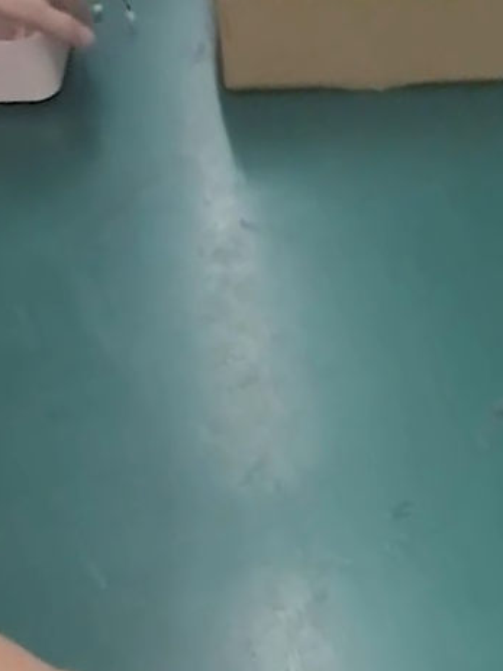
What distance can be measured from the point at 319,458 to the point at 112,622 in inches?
4.24

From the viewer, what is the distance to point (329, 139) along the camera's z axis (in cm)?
47.7

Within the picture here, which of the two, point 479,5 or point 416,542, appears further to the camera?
point 479,5

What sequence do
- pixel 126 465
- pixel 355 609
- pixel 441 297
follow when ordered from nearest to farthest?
pixel 355 609 → pixel 126 465 → pixel 441 297

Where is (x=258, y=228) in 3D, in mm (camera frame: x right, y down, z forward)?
(5, -58, 443)

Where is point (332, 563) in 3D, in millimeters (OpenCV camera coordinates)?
(34, 94, 333)

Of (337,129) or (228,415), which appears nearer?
(228,415)

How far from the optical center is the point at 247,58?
475mm

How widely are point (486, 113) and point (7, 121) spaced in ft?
0.932

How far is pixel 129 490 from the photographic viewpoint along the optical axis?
0.357 m

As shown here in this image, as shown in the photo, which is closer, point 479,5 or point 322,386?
point 322,386

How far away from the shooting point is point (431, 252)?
1.367 feet

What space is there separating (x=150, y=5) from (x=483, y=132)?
0.777 feet

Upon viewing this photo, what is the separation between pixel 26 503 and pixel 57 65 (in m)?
0.262

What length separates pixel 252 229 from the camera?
1.448 ft

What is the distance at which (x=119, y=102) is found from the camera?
1.619 feet

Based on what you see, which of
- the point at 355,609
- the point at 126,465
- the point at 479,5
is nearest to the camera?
the point at 355,609

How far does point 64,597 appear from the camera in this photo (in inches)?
13.00

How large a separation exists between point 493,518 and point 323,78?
0.947 feet

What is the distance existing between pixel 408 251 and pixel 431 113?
0.105 metres

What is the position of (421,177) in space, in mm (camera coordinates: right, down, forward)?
(95, -88, 449)

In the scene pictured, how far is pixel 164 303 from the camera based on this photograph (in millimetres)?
414

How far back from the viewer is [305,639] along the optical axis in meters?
0.318
